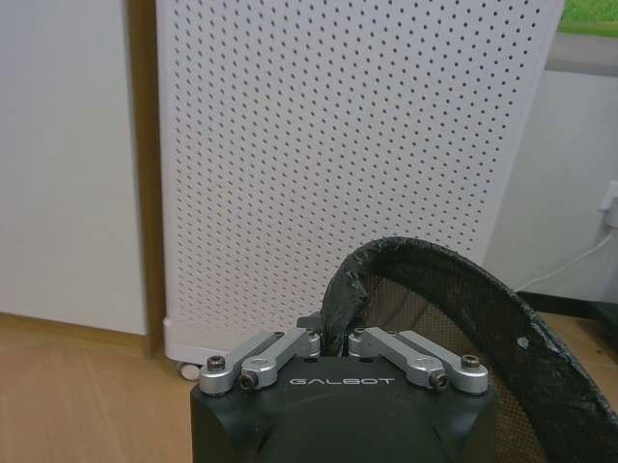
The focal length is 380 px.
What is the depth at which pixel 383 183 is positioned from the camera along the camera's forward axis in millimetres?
578

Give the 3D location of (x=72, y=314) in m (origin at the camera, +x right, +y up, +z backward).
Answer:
(-0.488, -0.162, -0.777)

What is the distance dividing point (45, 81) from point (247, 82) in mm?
339

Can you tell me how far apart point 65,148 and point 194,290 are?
327 mm

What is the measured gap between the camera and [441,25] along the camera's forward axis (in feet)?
1.621

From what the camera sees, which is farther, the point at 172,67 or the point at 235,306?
the point at 235,306

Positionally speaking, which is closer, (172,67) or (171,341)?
(172,67)

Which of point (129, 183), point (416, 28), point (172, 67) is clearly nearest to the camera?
point (416, 28)

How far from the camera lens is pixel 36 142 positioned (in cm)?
64.4

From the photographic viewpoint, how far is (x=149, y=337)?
2.587ft

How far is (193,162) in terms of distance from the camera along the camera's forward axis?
596 millimetres

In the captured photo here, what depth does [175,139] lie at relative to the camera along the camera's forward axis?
0.586 meters

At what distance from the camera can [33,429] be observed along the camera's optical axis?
62.3 cm

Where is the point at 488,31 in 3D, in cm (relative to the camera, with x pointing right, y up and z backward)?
(23.2, 26.7, -49.1)

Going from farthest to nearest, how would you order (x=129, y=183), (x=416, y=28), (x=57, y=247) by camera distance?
(x=57, y=247) > (x=129, y=183) > (x=416, y=28)

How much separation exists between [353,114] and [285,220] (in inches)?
7.66

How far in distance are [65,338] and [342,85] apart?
780 millimetres

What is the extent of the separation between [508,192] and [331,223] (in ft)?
2.330

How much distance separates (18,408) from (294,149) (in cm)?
65.0

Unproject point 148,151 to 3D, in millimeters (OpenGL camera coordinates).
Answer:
(-282, 147, -660)

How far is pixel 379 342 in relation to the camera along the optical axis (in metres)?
0.172

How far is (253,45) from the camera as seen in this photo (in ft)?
1.724

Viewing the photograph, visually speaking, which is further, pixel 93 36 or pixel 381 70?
pixel 93 36
